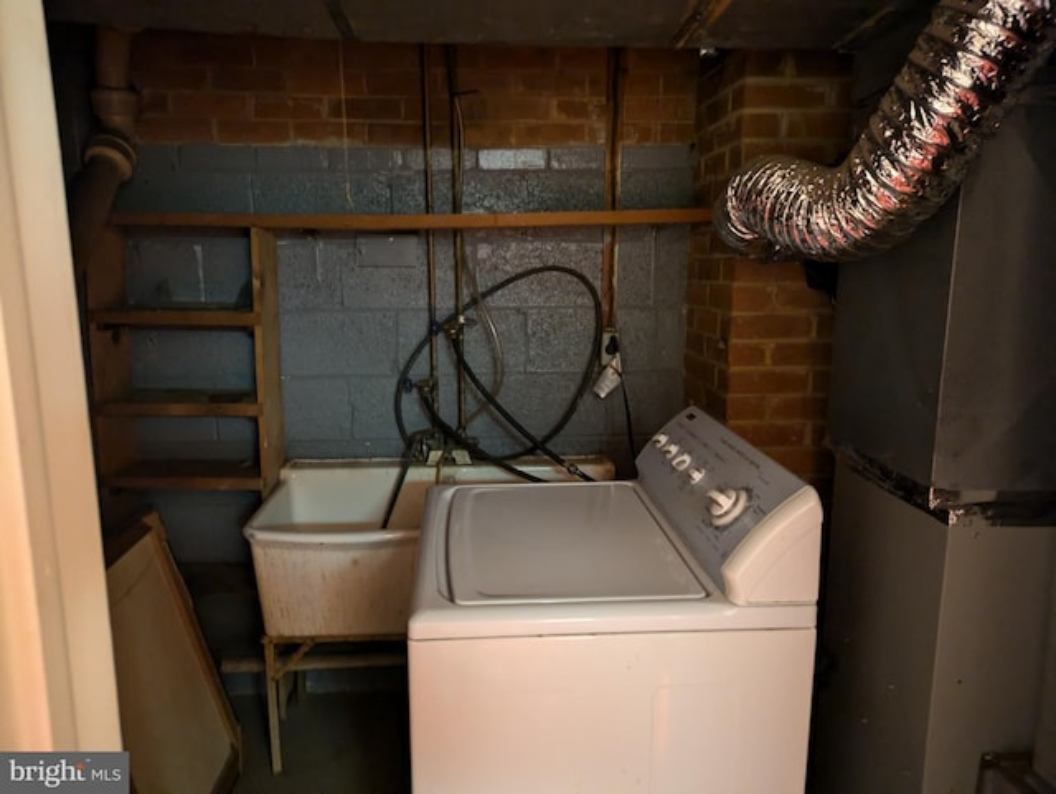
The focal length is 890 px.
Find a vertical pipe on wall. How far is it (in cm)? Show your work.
Location: (457, 233)
Edge pixels: (451, 45), (461, 431)
Size in the image = √((461 - 451)² + (431 - 45)²) = 386 px
Physical size ≈ 108.4 cm
Distance = focal length · physical size / size in the image = 890 · 108.4 / 386 = 249.9 cm
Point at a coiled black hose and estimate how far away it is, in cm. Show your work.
Location: (494, 398)
Edge pixels: (405, 443), (599, 301)
Size in the image = √((599 - 405)² + (443 - 301)²) = 240 px
Physical size ≈ 69.0 cm
Distance = focal length · physical size / size in the image = 890 · 69.0 / 240 = 255.9 cm
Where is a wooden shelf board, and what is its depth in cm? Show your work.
Location: (423, 222)
Edge pixels: (111, 222), (710, 217)
Size in the image = √((710 - 111)² + (222 - 217)²) = 599 px
Physical size ≈ 152.5 cm
Distance = focal length · physical size / size in the image = 890 · 152.5 / 599 = 226.6 cm
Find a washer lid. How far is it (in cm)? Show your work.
Location: (563, 545)
Edge pixels: (447, 538), (682, 558)
Size in the image = √((682 - 447)² + (558 - 538)²) = 236 px
Physical size ≈ 46.7 cm
Distance = focal length · physical size / size in the image = 890 · 46.7 / 236 = 176.1 cm
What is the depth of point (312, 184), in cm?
247.7
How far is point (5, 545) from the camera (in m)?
0.907
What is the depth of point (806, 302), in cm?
215.5
